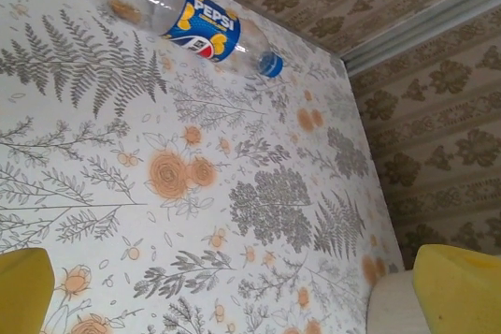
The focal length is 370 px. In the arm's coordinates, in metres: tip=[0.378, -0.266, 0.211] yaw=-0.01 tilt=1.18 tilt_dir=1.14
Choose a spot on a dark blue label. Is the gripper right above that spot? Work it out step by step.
Dark blue label: pixel (207, 29)
Spot straight below the gripper: (0, 314)
Offset right in the picture ≈ 0.097 m
Offset up in the picture ≈ 0.259 m
Picture right, in the arm's axes = (cos(yaw), sin(yaw)) = (cos(-0.01), sin(-0.01)) = (1.000, -0.010)
Picture up, in the arm's axes = (-sin(yaw), cos(yaw)) = (0.010, 1.000)
Move = offset right × picture right + offset up × picture up = 0.097 × (1.000, -0.010) + 0.259 × (0.010, 1.000) = (0.100, 0.258) m
Target = tip + move = (0.378, -0.266) + (0.100, 0.258) = (0.478, -0.008) m
Length of the move = √(0.100² + 0.258²) = 0.277 m
Lined up (within 0.02 m)? 0.277 ≥ 0.02, so no
